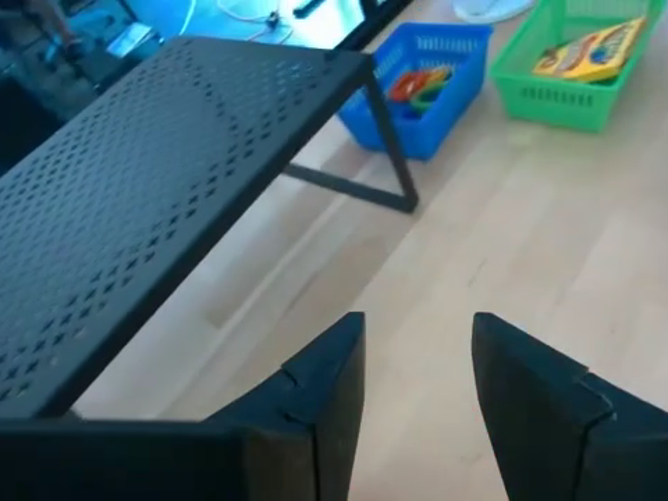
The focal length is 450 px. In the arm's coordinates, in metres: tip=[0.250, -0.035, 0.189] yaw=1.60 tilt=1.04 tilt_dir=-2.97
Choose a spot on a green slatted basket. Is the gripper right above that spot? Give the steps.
Green slatted basket: pixel (554, 102)
Spot straight below the gripper: (476, 497)
Error right in the image: about 0.113 m
Error up in the image: about 0.298 m
Image right, in the arm's axes = (cos(yaw), sin(yaw)) = (cos(1.60), sin(1.60)) = (-0.029, 1.000)
Image up, in the arm's axes = (-sin(yaw), cos(yaw)) = (-1.000, -0.029)
Move = error right * image right + error up * image up = 0.113 * (-0.029, 1.000) + 0.298 * (-1.000, -0.029) = (-0.301, 0.104) m
Goal = tip + move = (0.250, -0.035) + (-0.301, 0.104) = (-0.051, 0.069) m
Distance to move = sqrt((-0.301)^2 + 0.104^2) = 0.318 m
Lined up (within 0.02 m)? 0.318 >= 0.02, so no
